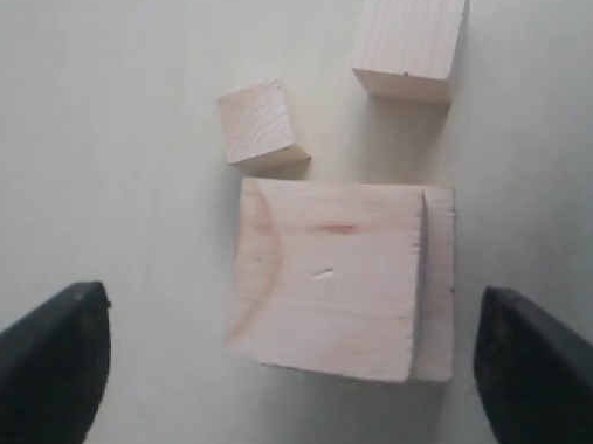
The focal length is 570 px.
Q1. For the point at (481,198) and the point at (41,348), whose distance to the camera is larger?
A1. the point at (481,198)

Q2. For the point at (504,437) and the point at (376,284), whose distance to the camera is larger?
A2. the point at (376,284)

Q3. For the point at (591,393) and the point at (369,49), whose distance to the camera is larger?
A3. the point at (369,49)

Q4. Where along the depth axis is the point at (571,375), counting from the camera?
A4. 0.087m

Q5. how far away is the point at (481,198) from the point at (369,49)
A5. 0.102m

